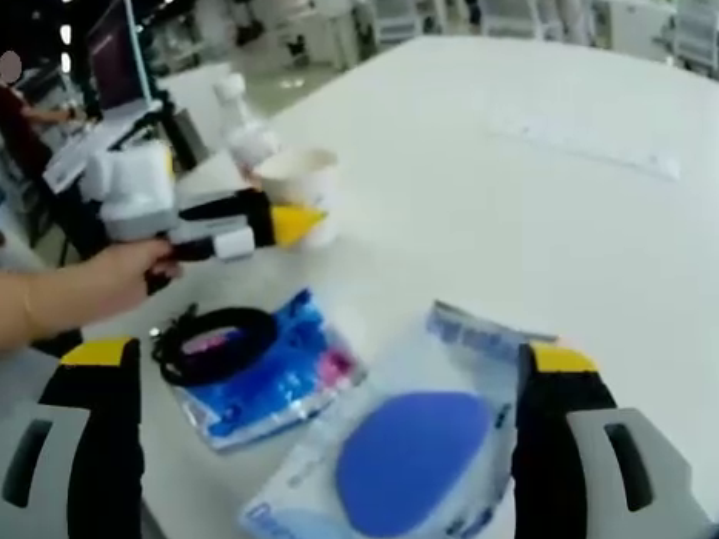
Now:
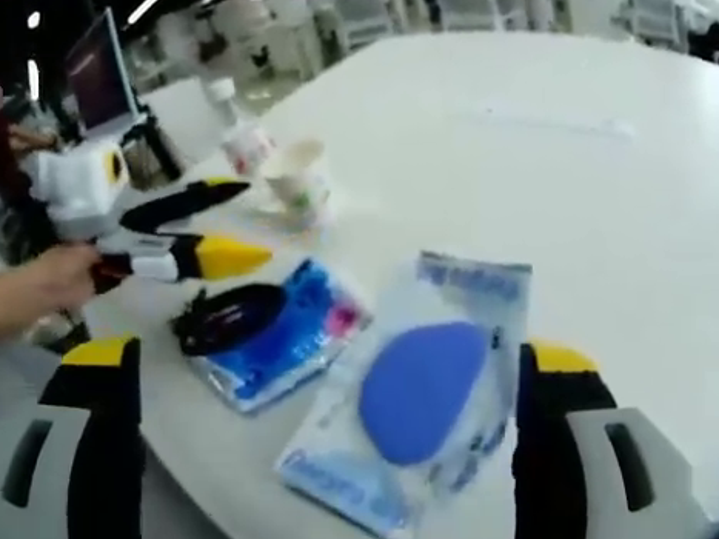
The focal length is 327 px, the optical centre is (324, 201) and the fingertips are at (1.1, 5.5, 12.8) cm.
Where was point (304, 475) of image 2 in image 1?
[266, 530]
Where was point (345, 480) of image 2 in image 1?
out of view
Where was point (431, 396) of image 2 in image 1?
[416, 471]
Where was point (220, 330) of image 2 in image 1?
[202, 358]
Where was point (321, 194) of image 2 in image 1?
[327, 212]
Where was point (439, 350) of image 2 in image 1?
[435, 421]
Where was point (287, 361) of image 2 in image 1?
[270, 401]
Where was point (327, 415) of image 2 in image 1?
[299, 473]
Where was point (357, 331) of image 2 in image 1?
[349, 385]
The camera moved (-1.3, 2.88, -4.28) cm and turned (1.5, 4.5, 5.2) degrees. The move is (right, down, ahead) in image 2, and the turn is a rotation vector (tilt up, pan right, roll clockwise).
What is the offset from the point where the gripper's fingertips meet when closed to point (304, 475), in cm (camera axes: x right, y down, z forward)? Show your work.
Match in image 1: (266, 530)
Lens distortion: too large to triangulate
Depth ≈ 14.7 cm
Right of the camera ≈ -1.3 cm
Down from the camera ≈ 16.7 cm
From the fingertips = (right, down, depth) − fingertips = (-1.3, 16.7, 14.7) − (1.1, 5.5, 12.8) = (-2.4, 11.2, 1.9) cm
Between the fingers? no
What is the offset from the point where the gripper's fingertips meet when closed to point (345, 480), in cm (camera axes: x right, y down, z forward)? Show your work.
Match in image 1: out of view, so can't triangulate
Depth ≈ 14.4 cm
Right of the camera ≈ 1.2 cm
Down from the camera ≈ 17.0 cm
From the fingertips = (right, down, depth) − fingertips = (1.2, 17.0, 14.4) − (1.1, 5.5, 12.8) = (0.1, 11.5, 1.6) cm
Between the fingers? no
